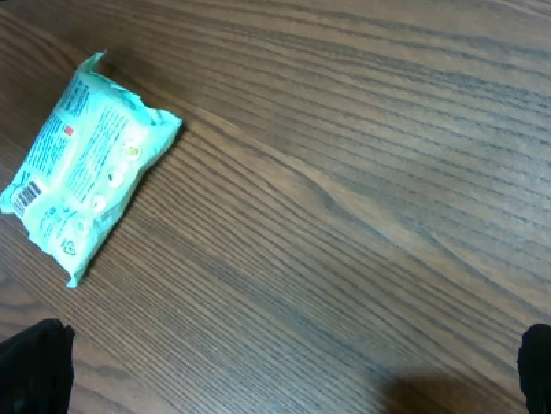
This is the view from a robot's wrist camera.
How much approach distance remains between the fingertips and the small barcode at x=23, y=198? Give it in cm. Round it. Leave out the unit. 18
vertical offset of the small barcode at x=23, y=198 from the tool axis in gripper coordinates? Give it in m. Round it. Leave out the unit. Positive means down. +0.05
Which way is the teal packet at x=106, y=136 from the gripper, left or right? left
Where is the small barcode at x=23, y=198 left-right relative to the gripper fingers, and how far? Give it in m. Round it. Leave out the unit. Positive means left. +0.18
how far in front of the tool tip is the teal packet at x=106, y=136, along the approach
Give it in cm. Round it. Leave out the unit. 17
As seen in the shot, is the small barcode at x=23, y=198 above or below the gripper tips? above
